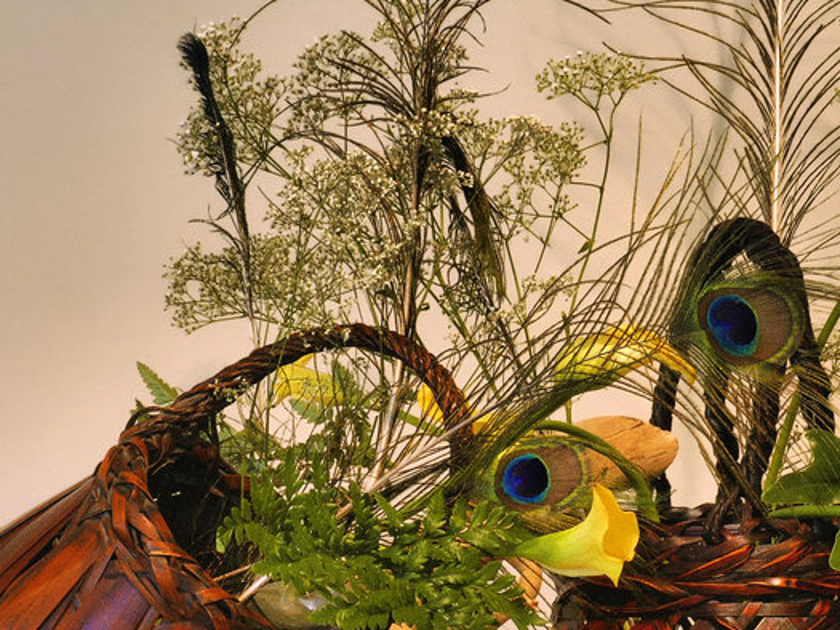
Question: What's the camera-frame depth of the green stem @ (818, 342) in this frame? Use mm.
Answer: 1125 millimetres

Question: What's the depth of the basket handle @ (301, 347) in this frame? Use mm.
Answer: 1101 millimetres

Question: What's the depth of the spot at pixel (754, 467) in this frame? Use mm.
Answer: 1118 millimetres

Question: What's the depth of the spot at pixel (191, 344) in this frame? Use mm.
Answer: 1526 millimetres

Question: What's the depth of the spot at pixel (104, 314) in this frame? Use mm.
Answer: 1519 millimetres

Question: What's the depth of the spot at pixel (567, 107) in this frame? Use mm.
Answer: 1564 millimetres

